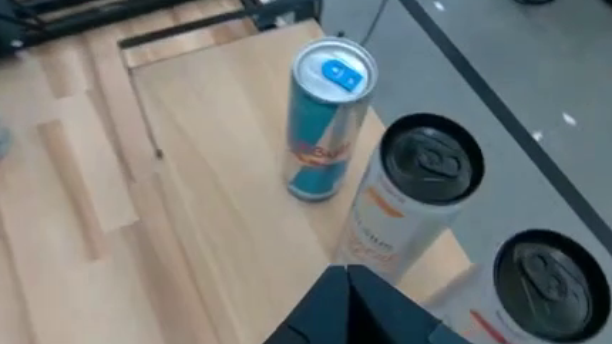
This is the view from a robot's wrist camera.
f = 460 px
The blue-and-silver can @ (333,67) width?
4.9 centimeters
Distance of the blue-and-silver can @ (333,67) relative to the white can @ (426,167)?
9.5 centimeters
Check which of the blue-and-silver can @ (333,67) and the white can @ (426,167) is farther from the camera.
the blue-and-silver can
